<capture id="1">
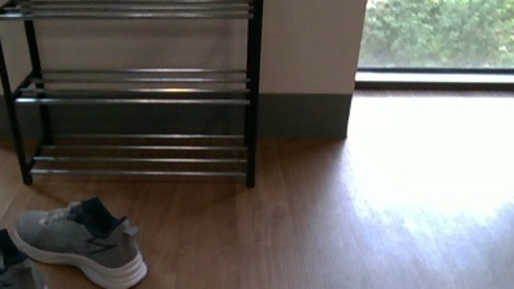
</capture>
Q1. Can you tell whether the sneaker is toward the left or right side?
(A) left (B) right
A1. (A) left

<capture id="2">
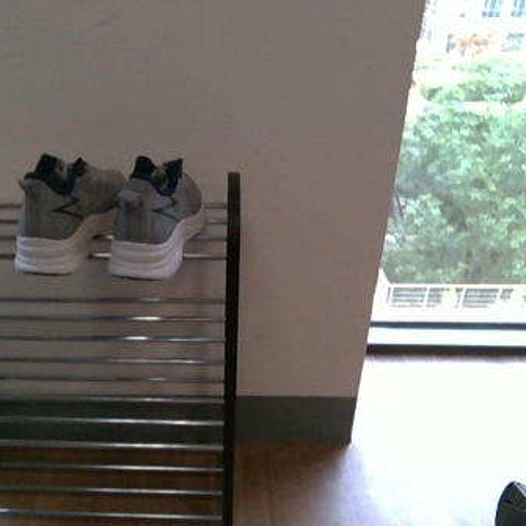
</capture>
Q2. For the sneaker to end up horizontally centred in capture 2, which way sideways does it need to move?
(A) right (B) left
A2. (A) right

